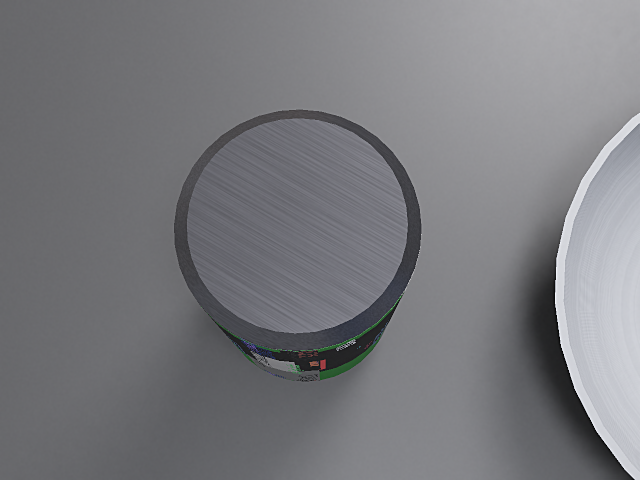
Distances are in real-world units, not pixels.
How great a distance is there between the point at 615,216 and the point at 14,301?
234 millimetres

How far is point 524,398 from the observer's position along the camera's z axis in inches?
13.87

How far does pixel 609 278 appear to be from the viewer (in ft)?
1.147

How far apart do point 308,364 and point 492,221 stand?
0.122 meters

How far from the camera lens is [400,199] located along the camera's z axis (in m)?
0.244

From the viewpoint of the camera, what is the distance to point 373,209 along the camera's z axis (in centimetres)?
24.3

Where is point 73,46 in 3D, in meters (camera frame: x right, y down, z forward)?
(-0.103, -0.081, 0.385)

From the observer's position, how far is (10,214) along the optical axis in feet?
1.212

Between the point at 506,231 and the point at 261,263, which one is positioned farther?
the point at 506,231

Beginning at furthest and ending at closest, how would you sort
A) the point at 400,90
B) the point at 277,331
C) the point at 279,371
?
the point at 400,90
the point at 279,371
the point at 277,331

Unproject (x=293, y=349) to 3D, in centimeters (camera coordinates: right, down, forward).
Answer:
(-0.7, 2.8, 23.9)

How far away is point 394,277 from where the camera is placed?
0.239 meters

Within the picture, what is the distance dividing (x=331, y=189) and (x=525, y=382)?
0.149 meters

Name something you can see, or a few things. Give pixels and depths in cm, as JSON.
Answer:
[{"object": "can", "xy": [299, 240], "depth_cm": 24.1}]

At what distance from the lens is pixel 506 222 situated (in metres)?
0.368

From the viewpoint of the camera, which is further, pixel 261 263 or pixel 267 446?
pixel 267 446

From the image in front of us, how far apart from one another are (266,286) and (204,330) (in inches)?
4.97

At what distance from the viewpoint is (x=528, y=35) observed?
1.263ft
